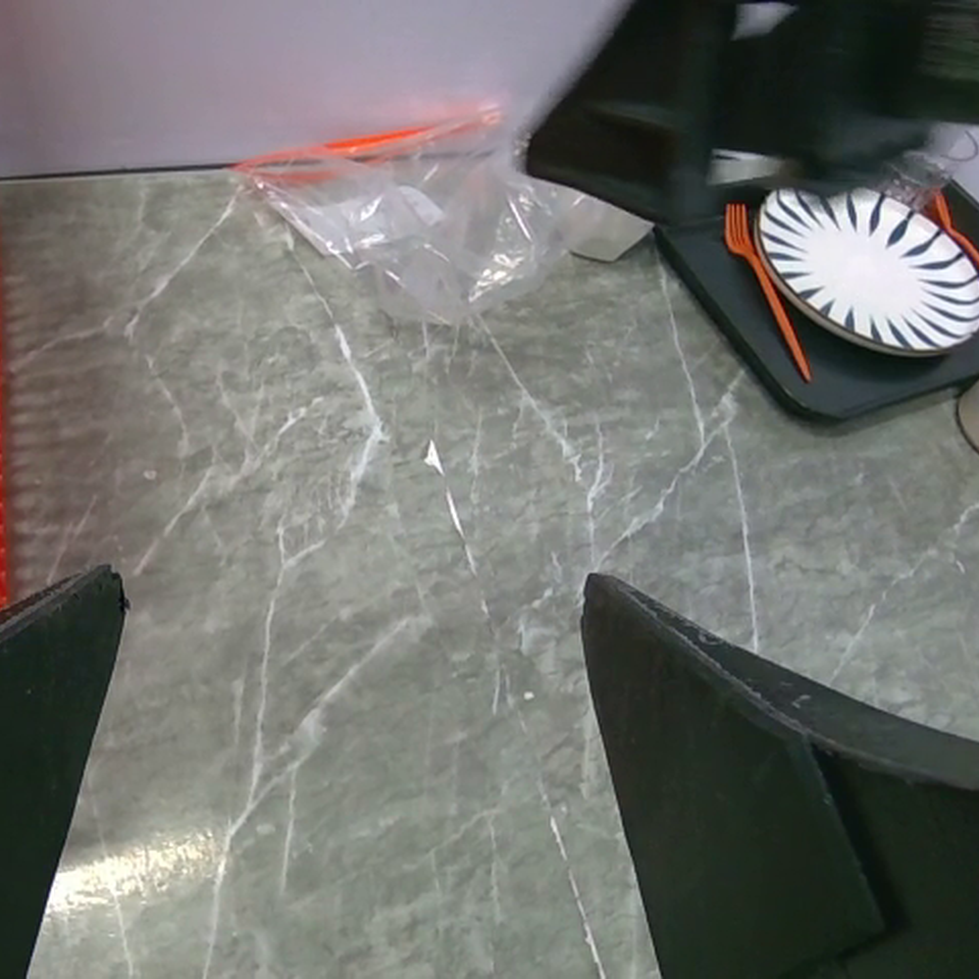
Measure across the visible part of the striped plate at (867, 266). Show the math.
True size ≈ 19.9 cm
Edges: (761, 206), (976, 332)
Size in pixels = √((976 − 761)² + (332 − 206)²) = 249 px
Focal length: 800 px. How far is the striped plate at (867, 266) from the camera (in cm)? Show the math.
Depth = focal length × true size ÷ size in pixels = 800 × 19.9 ÷ 249 = 63.9 cm
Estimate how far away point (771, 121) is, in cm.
21.2
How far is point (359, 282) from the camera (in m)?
0.588
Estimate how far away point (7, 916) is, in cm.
10.5
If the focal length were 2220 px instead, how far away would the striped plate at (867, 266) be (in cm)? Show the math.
Depth = focal length × true size ÷ size in pixels = 2220 × 19.9 ÷ 249 = 177.4 cm
